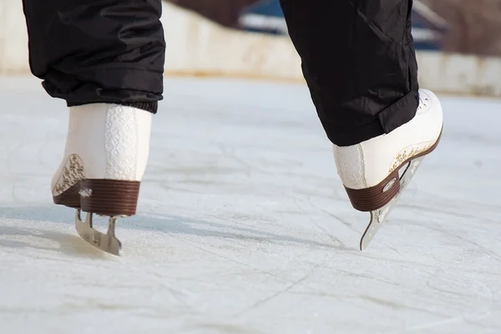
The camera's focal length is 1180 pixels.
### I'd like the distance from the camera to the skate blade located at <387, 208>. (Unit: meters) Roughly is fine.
The camera is 1.4 metres from the skate blade located at <387, 208>.

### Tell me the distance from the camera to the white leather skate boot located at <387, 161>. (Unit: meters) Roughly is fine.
Roughly 1.4 metres from the viewpoint.

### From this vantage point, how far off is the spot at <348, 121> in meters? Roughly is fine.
1.4 metres from the camera.

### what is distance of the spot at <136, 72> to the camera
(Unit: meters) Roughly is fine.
Estimated at 1.3 metres.

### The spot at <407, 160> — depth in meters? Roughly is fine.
Roughly 1.4 metres.

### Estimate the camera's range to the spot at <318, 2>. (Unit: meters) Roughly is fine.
About 1.3 metres.

